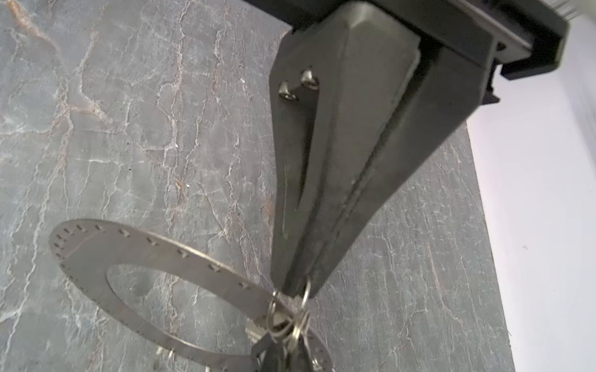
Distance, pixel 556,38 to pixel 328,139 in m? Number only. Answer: 0.078
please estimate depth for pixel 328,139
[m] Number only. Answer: 0.089
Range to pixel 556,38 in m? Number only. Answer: 0.104
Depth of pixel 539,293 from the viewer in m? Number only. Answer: 0.557
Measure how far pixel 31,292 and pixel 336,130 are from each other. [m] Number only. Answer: 0.210
